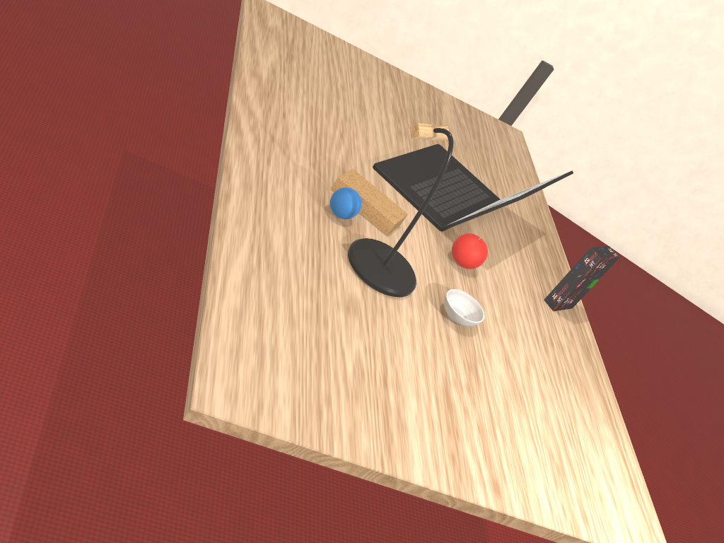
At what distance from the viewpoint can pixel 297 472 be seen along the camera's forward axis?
2544 millimetres

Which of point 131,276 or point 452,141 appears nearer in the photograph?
point 452,141

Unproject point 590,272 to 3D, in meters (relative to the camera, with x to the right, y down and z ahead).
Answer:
(0.510, 0.002, 2.063)

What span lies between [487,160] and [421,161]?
1.063ft

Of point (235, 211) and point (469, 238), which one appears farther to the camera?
point (469, 238)

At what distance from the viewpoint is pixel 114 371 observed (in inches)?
97.00

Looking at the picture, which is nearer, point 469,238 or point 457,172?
point 469,238

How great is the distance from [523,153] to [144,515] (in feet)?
4.817

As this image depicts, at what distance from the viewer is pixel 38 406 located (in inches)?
88.91

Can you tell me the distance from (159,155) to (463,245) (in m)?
1.627

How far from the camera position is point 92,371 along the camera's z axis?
2425mm

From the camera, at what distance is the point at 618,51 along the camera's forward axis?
433.5cm

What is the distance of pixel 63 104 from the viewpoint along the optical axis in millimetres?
3212

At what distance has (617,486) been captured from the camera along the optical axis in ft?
5.777

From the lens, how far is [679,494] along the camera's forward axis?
136.31 inches

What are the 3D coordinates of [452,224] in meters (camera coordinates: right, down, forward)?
(0.205, -0.107, 2.101)

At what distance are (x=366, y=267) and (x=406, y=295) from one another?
0.333 feet
